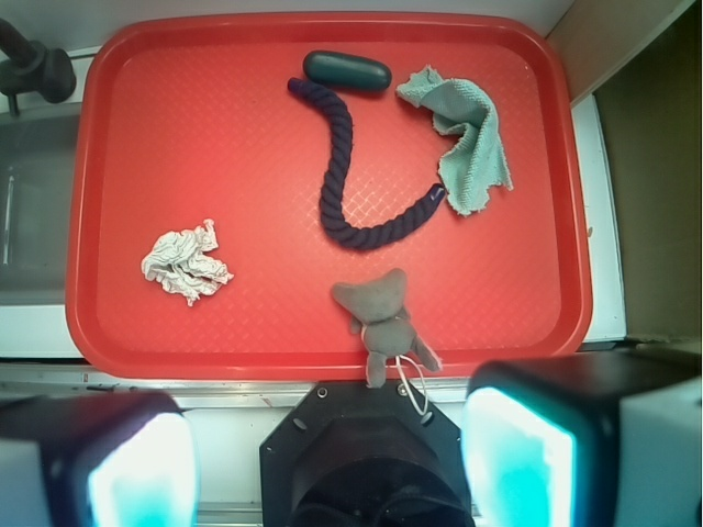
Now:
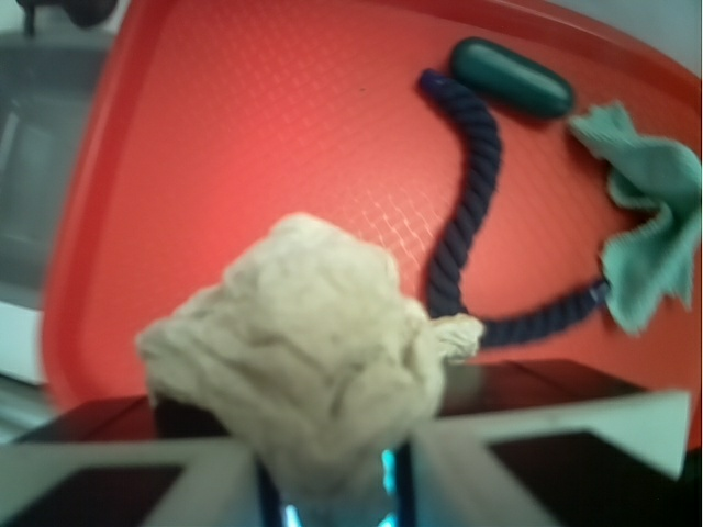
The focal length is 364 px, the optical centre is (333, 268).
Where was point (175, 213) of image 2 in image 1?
[147, 210]
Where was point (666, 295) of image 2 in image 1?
[494, 185]
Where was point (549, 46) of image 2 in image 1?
[373, 42]
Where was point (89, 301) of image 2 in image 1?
[99, 283]
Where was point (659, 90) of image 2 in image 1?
[462, 48]
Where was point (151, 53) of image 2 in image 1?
[108, 109]
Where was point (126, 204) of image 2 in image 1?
[113, 212]
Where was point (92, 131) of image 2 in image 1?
[80, 168]
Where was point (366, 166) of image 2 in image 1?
[266, 150]
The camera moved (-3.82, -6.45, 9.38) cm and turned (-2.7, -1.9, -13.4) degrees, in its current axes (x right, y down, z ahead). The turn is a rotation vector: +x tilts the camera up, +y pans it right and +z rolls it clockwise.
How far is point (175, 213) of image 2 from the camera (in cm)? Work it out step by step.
Match in image 1: (147, 210)
Lens distortion: small
With the camera's turn undone = (147, 210) rotated by (2.7, 1.9, 13.4) degrees = (180, 153)
Parallax in y = 153 − 213 = -60 px
Pixels from centre = 153 − 268 = -115 px
Depth = (focal length × move down − pixels from centre × move ahead) ÷ parallax = (364 × (-6.45) − (-115) × 9.38) ÷ (-60) = (-2347.8 − (-1078.7)) ÷ (-60) = -1269.1 ÷ (-60) = 21.2 cm
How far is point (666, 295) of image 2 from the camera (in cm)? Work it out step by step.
Match in image 1: (494, 185)
Lens distortion: too large to triangulate
Estimated depth ≈ 19.9 cm
